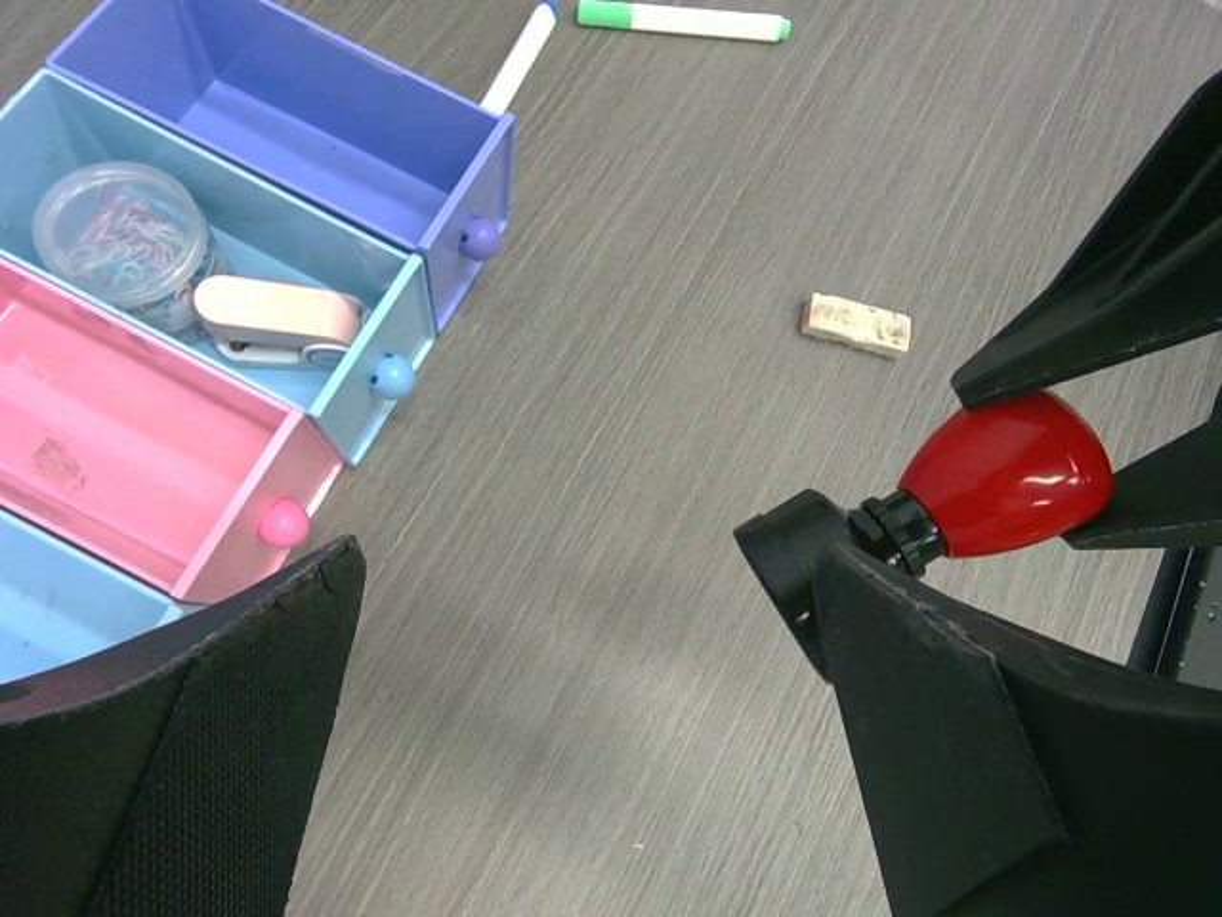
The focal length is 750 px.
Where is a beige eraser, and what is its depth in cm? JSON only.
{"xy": [863, 325], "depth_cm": 38.0}
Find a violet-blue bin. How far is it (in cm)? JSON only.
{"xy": [252, 81], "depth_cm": 36.2}
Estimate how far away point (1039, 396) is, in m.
0.159
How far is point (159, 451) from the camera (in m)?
0.323
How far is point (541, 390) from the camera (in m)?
0.360
